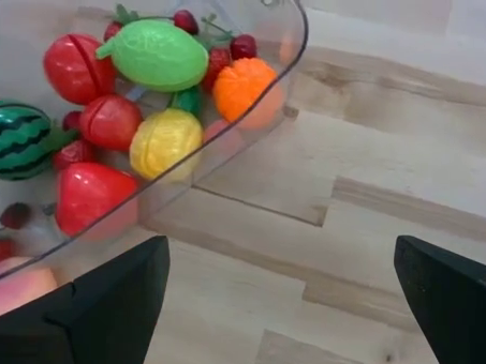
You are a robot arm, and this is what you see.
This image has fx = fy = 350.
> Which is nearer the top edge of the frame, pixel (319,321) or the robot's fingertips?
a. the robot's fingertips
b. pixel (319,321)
a.
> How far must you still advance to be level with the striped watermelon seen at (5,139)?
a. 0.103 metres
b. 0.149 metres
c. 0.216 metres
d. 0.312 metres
b.
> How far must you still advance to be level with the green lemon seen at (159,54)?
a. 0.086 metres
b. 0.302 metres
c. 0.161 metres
c.
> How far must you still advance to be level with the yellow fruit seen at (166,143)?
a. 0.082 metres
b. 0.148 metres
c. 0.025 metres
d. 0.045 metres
b.
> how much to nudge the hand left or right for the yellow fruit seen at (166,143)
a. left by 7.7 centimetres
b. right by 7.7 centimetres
a.
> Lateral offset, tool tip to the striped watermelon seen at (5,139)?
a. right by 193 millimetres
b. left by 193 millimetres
b.
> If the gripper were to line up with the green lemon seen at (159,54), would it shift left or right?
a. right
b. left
b.
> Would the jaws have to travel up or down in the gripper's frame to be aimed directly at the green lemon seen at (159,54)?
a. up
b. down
a.
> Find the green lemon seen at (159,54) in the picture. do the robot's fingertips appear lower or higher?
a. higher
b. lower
b.
